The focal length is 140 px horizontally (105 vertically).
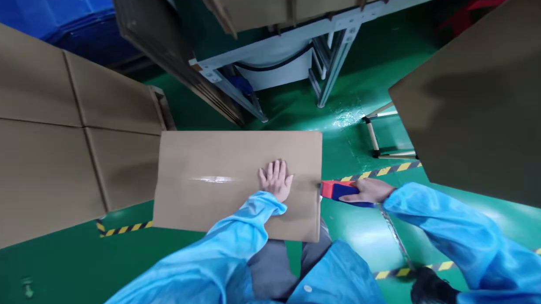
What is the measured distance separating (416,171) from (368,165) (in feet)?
1.027

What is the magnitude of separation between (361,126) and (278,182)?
914 millimetres

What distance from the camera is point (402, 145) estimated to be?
934 millimetres

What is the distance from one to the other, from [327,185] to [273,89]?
1013 millimetres

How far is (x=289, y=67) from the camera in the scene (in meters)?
0.870

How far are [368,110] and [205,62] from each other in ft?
3.523

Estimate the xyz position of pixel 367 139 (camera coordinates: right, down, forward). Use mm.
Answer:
(716, -125, 952)

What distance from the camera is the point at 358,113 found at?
3.259 feet

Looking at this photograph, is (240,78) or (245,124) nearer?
(240,78)

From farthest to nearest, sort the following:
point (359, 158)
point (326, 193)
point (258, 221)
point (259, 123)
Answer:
1. point (259, 123)
2. point (359, 158)
3. point (326, 193)
4. point (258, 221)

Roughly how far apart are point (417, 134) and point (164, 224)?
111.0 cm

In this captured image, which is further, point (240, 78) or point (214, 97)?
point (240, 78)

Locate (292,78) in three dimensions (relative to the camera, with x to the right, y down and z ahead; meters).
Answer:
(0.150, -0.659, 0.931)

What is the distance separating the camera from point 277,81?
93.4cm

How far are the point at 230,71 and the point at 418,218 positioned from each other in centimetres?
95.3

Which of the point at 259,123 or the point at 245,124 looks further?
the point at 245,124

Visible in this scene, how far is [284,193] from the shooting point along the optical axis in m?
0.435

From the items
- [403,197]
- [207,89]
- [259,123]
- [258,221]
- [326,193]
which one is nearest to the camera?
[403,197]

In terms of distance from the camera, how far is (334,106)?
1021 millimetres

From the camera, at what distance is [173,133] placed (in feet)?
1.878

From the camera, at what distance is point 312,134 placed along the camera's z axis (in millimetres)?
435

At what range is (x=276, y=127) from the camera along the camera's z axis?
1.184 m

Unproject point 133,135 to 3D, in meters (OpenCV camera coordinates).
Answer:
(-1.305, -0.210, 1.513)
